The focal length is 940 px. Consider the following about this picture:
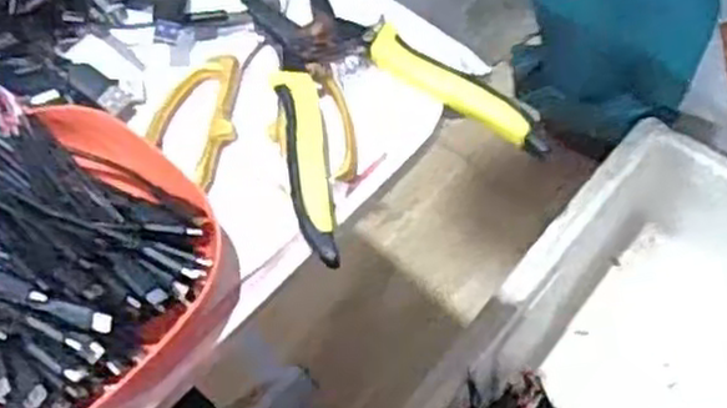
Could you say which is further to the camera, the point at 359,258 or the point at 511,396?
the point at 359,258

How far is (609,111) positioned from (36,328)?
1.934 ft

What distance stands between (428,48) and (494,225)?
523 mm

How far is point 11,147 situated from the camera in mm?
418

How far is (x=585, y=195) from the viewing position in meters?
0.804

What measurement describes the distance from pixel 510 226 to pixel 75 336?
2.144 ft

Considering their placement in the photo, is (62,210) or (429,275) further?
(429,275)

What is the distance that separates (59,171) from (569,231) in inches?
18.86

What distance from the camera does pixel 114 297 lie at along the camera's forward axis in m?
0.372

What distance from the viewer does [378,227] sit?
0.975 meters

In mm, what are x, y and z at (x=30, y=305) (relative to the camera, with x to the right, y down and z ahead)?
(-129, 39, 368)

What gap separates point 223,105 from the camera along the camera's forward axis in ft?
1.488

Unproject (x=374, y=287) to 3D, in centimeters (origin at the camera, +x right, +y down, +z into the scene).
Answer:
(1.1, 8.3, 94.4)

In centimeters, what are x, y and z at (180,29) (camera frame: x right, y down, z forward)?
(-9.1, -8.7, 46.7)

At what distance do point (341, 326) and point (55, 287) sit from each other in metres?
0.565

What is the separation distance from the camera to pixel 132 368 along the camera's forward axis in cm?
37.3

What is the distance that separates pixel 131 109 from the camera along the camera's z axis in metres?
0.463

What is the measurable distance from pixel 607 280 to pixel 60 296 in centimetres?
65.7

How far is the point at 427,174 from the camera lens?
3.218 feet

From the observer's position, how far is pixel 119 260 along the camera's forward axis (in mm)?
381

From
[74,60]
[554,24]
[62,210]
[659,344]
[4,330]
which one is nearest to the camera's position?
[4,330]

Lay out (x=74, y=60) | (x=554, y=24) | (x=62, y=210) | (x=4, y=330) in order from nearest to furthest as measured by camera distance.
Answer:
(x=4, y=330), (x=62, y=210), (x=74, y=60), (x=554, y=24)

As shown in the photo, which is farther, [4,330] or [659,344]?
[659,344]
